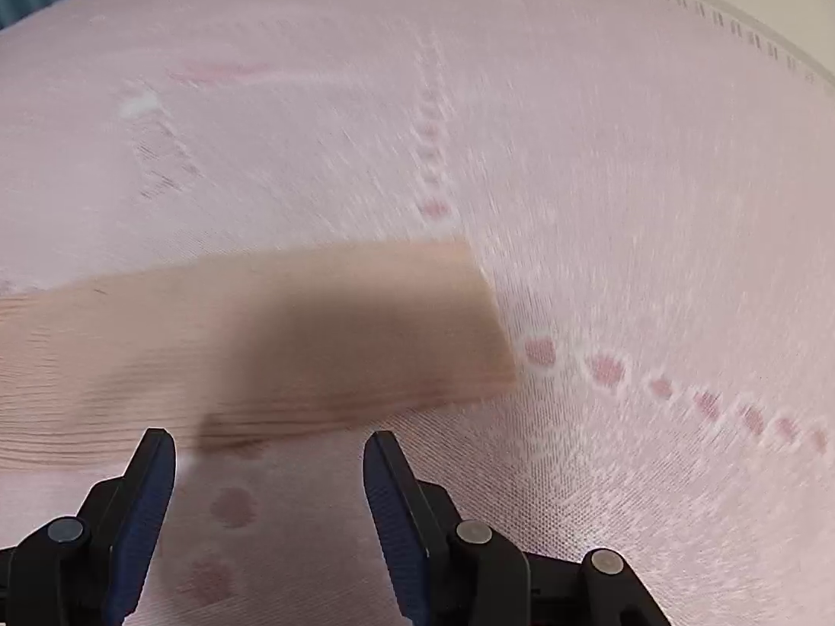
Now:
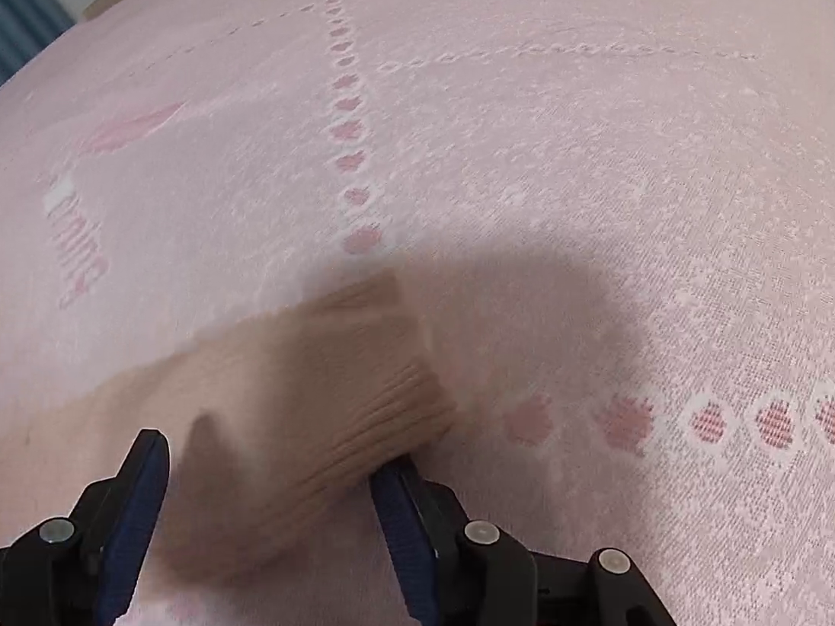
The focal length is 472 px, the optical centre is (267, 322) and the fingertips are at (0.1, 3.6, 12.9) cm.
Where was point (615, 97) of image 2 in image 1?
[634, 170]
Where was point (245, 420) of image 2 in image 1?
[331, 324]
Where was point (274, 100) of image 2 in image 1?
[366, 90]
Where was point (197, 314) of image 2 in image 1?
[287, 226]
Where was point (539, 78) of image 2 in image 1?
[584, 139]
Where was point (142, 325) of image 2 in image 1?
[232, 224]
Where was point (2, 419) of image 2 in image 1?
[62, 275]
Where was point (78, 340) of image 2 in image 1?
[161, 225]
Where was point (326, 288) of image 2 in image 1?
[404, 233]
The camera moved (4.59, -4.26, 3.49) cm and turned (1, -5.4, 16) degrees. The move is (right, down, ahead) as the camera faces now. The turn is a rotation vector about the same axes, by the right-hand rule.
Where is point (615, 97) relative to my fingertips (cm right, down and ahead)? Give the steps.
Same point in image 1: (634, 170)
Lens distortion: too large to triangulate
Depth ≈ 14.7 cm
Right of the camera ≈ 15.3 cm
Down from the camera ≈ -9.9 cm
From the fingertips = (right, down, depth) − fingertips = (15.3, -9.9, 14.7) − (0.1, 3.6, 12.9) = (15.2, -13.5, 1.8) cm
Is that point where the fingertips would close? no
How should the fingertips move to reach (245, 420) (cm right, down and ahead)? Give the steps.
Same point in image 1: (331, 324)
Lens distortion: small
Without the rotation = (331, 324) rotated by (-1, 5.4, -16) degrees = (376, 308)
Shift in x = 376 − 245 = 131 px
Pixels from centre = 376 − 267 = 109 px
Depth = (focal length × move right − pixels from centre × move ahead) / shift = (472 × 4.59 − 109 × 3.49) / 131 = (2166.48 − 380.41) / 131 = 1786.07 / 131 = 13.6 cm
Right of the camera = (x − centre x) × depth / focal length = (245 − 267) × 13.6 / 472 = -0.6 cm
Down from the camera = (y − centre y) × depth / focal length = (420 − 322) × 13.6 / 472 = 2.8 cm
From the fingertips = (right, down, depth) − fingertips = (-0.6, 2.8, 13.6) − (0.1, 3.6, 12.9) = (-0.7, -0.8, 0.7) cm
Is that point where the fingertips would close? maybe
